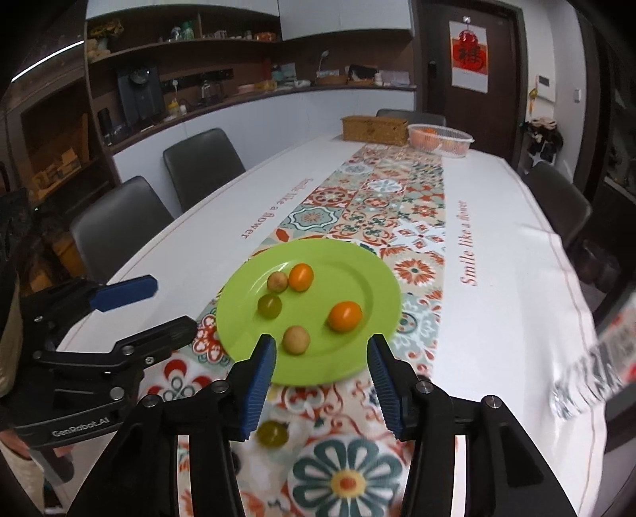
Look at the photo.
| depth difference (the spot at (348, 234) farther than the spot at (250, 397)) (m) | 0.31 |
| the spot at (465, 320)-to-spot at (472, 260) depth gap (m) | 0.07 |
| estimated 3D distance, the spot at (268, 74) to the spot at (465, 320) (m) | 2.45 |
